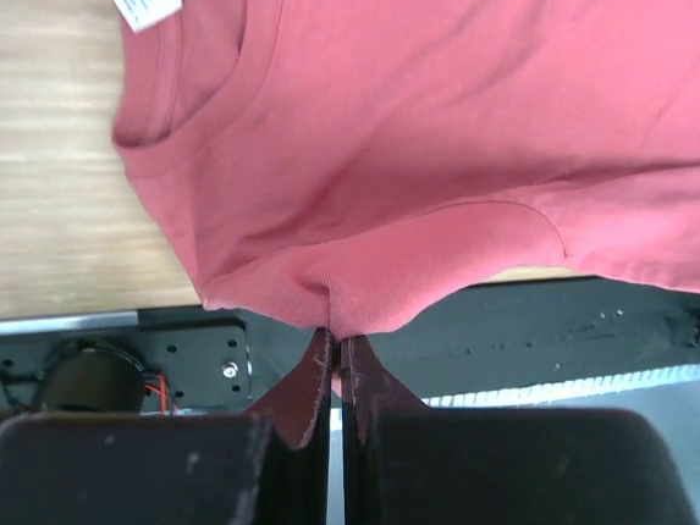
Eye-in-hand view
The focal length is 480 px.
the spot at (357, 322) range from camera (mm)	154
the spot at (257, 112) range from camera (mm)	278
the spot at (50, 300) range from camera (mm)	301
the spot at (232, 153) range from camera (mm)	285
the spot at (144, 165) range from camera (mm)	274
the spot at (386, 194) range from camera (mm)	313
